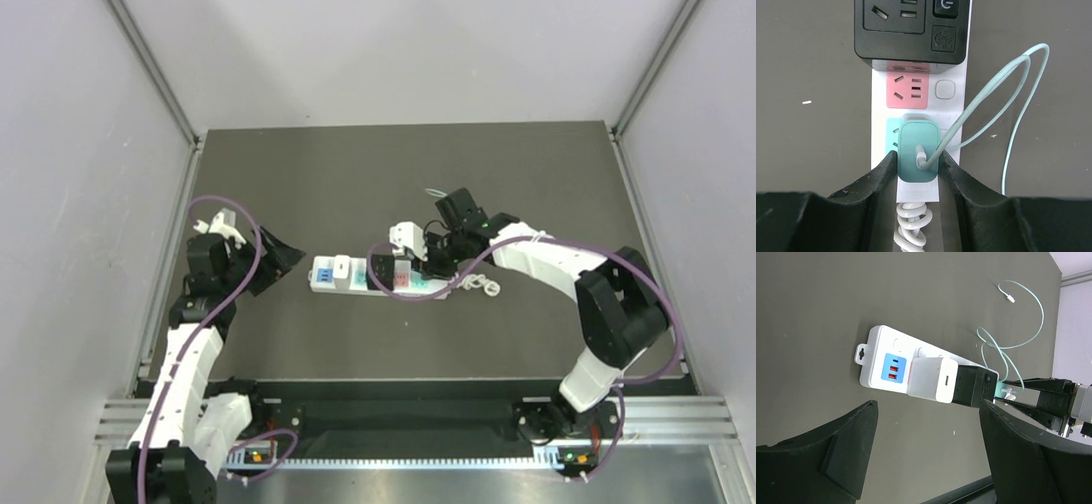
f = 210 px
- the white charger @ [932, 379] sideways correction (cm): right by 0.5
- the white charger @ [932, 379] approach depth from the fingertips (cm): 7.8
